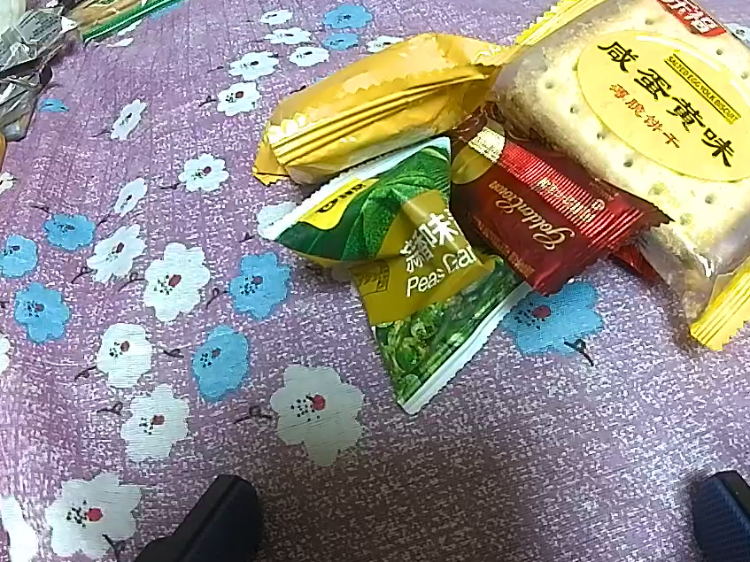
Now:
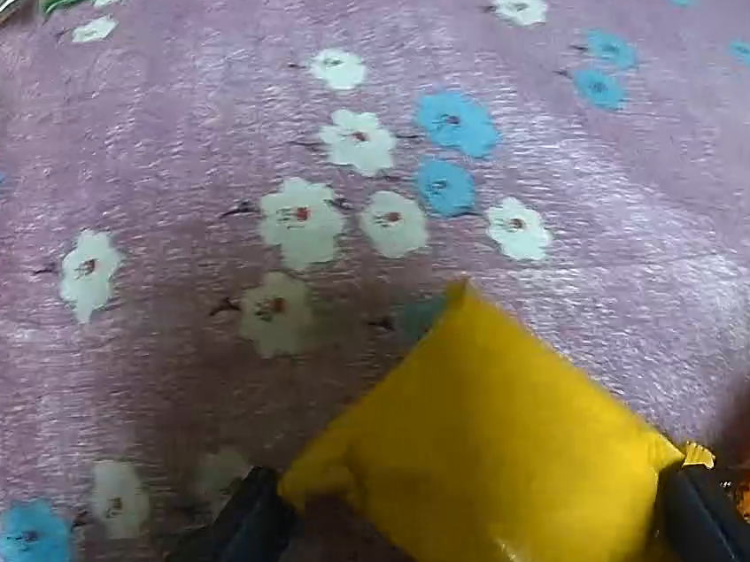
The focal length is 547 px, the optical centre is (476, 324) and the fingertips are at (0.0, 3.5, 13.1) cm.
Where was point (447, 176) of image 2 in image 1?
[342, 38]
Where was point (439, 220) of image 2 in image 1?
[336, 51]
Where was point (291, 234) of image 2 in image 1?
[248, 70]
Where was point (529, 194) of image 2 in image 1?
[394, 32]
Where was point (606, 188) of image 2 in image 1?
[447, 20]
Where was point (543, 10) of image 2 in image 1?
out of view
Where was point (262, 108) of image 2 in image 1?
[230, 35]
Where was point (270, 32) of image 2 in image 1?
[232, 12]
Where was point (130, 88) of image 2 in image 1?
[147, 51]
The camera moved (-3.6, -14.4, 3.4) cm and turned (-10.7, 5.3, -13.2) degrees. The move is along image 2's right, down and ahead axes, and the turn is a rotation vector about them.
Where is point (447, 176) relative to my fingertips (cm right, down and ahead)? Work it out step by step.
Match in image 1: (342, 38)
Lens distortion: too large to triangulate
Depth ≈ 15.6 cm
Right of the camera = (x - centre x) × depth / focal length = (447 - 476) × 15.6 / 547 = -0.8 cm
Down from the camera = (y - centre y) × depth / focal length = (176 - 324) × 15.6 / 547 = -4.2 cm
From the fingertips = (right, down, depth) - fingertips = (-0.8, -4.2, 15.6) - (0.0, 3.5, 13.1) = (-0.8, -7.7, 2.5) cm
Between the fingers? no
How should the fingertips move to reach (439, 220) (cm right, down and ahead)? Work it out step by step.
Match in image 1: (336, 51)
Lens distortion: too large to triangulate
Depth ≈ 14.9 cm
Right of the camera = (x - centre x) × depth / focal length = (439 - 476) × 14.9 / 547 = -1.0 cm
Down from the camera = (y - centre y) × depth / focal length = (220 - 324) × 14.9 / 547 = -2.8 cm
From the fingertips = (right, down, depth) - fingertips = (-1.0, -2.8, 14.9) - (0.0, 3.5, 13.1) = (-1.0, -6.3, 1.8) cm
Between the fingers? no
